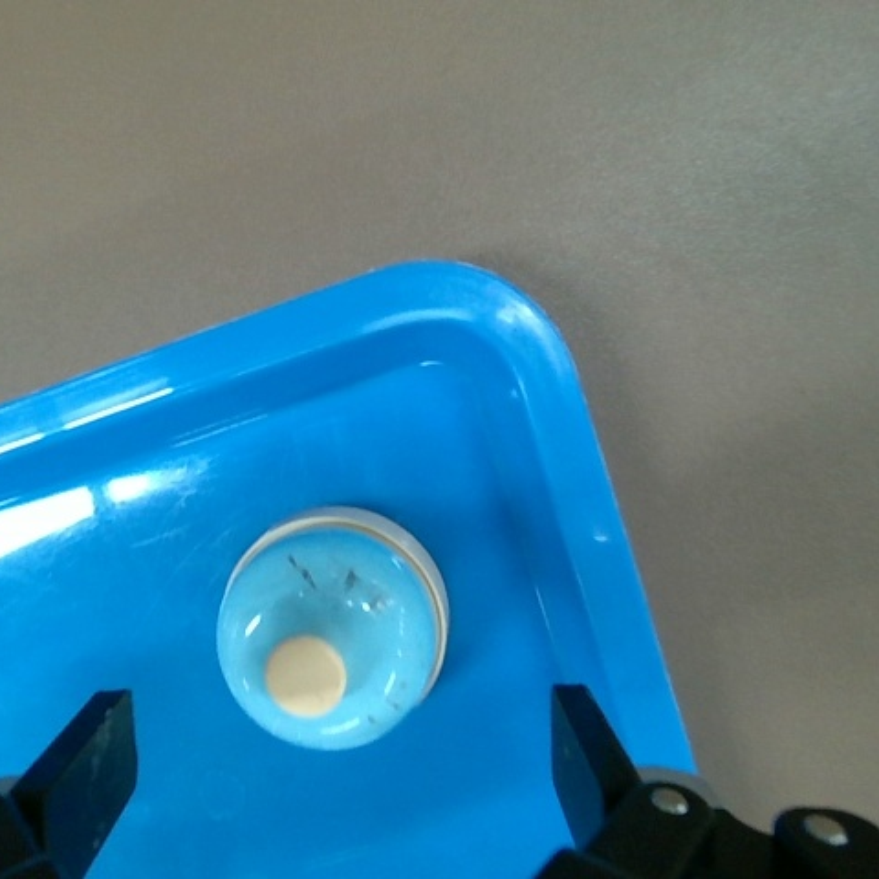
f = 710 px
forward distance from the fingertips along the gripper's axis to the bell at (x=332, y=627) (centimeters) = 1
